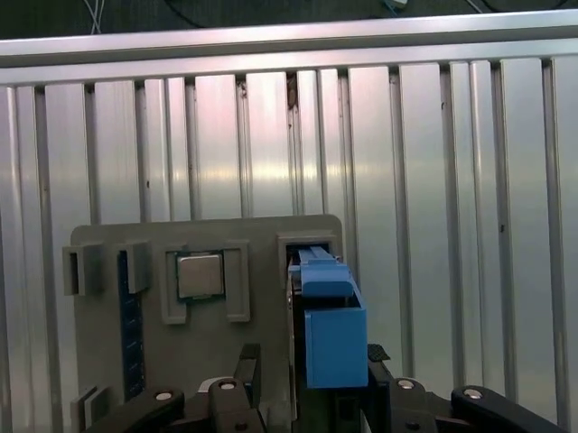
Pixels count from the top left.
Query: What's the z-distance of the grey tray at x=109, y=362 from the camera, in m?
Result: 0.273 metres
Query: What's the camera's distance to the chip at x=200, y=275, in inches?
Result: 10.3 inches
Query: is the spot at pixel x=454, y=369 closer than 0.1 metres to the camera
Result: no
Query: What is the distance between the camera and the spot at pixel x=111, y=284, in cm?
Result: 27.1 centimetres
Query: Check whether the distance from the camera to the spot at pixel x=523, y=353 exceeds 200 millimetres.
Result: yes
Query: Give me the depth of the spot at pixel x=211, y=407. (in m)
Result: 0.103 metres
